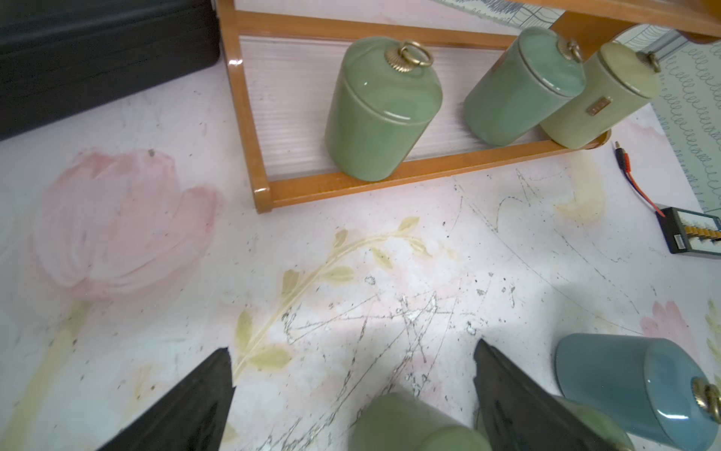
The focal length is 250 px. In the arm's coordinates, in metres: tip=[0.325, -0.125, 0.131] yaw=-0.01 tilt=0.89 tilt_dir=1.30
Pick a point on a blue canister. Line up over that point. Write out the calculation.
Blue canister: at (634, 376)
Going straight down, the gripper lands at: (310, 344)
Gap right in the picture ≈ 0.254 m
Gap up in the picture ≈ -0.024 m
Picture right, in the arm's axes = (cos(yaw), sin(yaw)) = (cos(-0.01), sin(-0.01)) = (1.000, -0.010)
Picture up, in the arm's axes = (-sin(yaw), cos(yaw)) = (0.010, 1.000)
Move = gap right · picture right + gap up · picture up = 0.254 · (1.000, -0.010) + (-0.024) · (0.010, 1.000) = (0.254, -0.027) m
Target = tip + move = (0.325, -0.125) + (0.254, -0.027) = (0.579, -0.152) m
Length of the move = √(0.254² + (-0.027)²) = 0.255 m
Already lined up (within 0.02 m)? 0.255 ≥ 0.02, so no
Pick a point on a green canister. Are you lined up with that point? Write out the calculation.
Green canister: at (389, 96)
Going straight down, the gripper lands at: (310, 344)
Gap right in the picture ≈ 0.026 m
Gap up in the picture ≈ 0.139 m
Picture right, in the arm's axes = (cos(yaw), sin(yaw)) = (cos(-0.01), sin(-0.01)) = (1.000, -0.010)
Picture up, in the arm's axes = (-sin(yaw), cos(yaw)) = (0.010, 1.000)
Move = gap right · picture right + gap up · picture up = 0.026 · (1.000, -0.010) + 0.139 · (0.010, 1.000) = (0.027, 0.139) m
Target = tip + move = (0.325, -0.125) + (0.027, 0.139) = (0.352, 0.014) m
Length of the move = √(0.027² + 0.139²) = 0.142 m
Lined up (within 0.02 m)? 0.142 ≥ 0.02, so no
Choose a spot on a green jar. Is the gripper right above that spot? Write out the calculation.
Green jar: at (622, 87)
Going straight down, the gripper lands at: (310, 344)
Gap right in the picture ≈ 0.300 m
Gap up in the picture ≈ 0.233 m
Picture right, in the arm's axes = (cos(yaw), sin(yaw)) = (cos(-0.01), sin(-0.01)) = (1.000, -0.010)
Picture up, in the arm's axes = (-sin(yaw), cos(yaw)) = (0.010, 1.000)
Move = gap right · picture right + gap up · picture up = 0.300 · (1.000, -0.010) + 0.233 · (0.010, 1.000) = (0.302, 0.230) m
Target = tip + move = (0.325, -0.125) + (0.302, 0.230) = (0.627, 0.105) m
Length of the move = √(0.302² + 0.230²) = 0.380 m
Lined up (within 0.02 m)? 0.380 ≥ 0.02, so no
